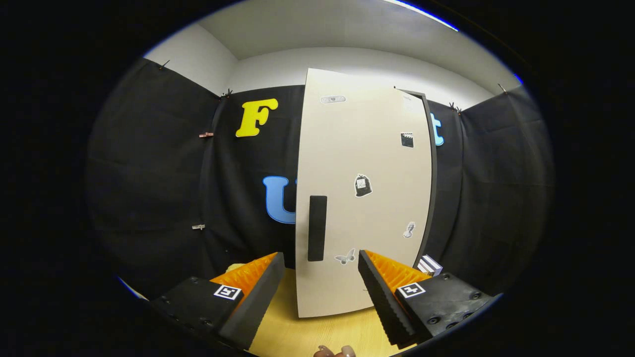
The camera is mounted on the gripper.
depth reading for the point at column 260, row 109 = 85 centimeters
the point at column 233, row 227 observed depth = 87 centimeters
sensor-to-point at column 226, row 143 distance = 86 centimeters
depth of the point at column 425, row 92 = 81 centimeters
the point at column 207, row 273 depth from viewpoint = 71 centimeters
